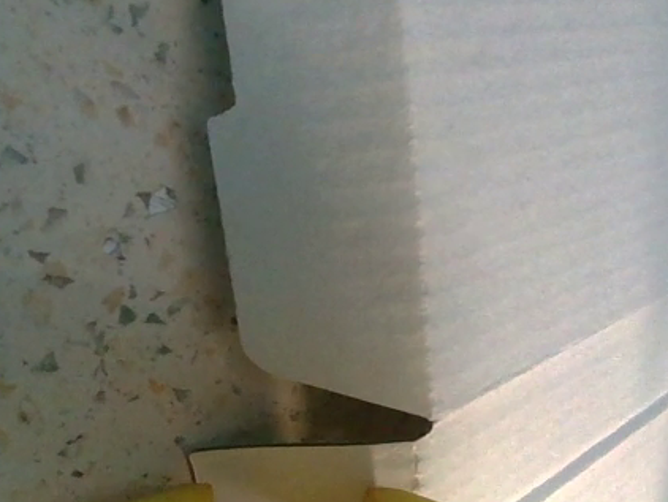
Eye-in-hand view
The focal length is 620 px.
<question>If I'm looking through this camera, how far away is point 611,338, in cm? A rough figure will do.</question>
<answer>13 centimeters</answer>
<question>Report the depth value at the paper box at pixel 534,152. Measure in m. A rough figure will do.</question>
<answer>0.10 meters</answer>
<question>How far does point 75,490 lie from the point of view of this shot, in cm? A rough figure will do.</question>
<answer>8 centimeters</answer>
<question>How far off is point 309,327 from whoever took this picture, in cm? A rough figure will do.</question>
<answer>8 centimeters</answer>
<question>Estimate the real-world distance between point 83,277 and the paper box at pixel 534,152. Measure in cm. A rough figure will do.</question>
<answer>7 centimeters</answer>
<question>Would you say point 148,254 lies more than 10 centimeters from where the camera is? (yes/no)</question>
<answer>No</answer>
